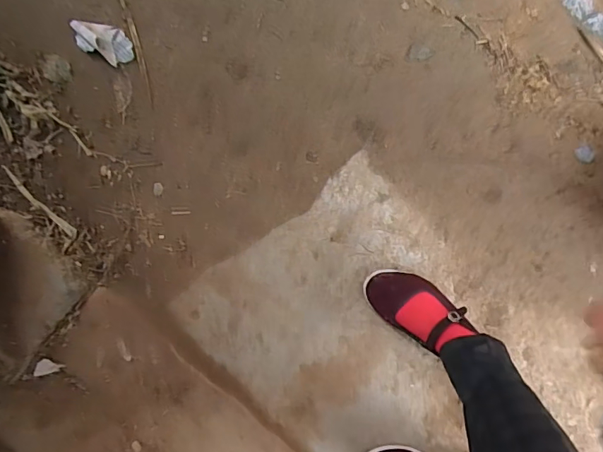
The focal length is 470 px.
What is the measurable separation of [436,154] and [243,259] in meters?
0.380

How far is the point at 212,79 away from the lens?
80.8 cm

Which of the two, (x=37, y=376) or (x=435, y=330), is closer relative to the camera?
(x=435, y=330)

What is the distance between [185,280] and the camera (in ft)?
2.787

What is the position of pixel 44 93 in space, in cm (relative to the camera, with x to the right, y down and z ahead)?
(-45.8, -23.6, 83.8)

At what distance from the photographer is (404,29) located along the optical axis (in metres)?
0.780

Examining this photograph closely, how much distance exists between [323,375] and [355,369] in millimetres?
58

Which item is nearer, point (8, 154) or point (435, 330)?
point (435, 330)

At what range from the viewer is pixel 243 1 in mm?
795

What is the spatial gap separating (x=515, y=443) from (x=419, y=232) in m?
0.373

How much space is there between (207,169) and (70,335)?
0.395m

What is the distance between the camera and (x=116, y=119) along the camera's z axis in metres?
0.832

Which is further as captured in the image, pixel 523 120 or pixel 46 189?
pixel 46 189

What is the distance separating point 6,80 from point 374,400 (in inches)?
33.97

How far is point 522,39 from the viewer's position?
2.539 ft

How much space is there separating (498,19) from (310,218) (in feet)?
1.474

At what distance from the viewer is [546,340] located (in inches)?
31.14

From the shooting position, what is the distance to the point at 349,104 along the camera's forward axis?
79.5cm

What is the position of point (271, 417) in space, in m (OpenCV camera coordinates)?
(-0.054, 0.344, 0.845)

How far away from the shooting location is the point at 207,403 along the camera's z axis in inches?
32.96

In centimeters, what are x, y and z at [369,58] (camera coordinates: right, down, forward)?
(11.4, -28.0, 78.7)
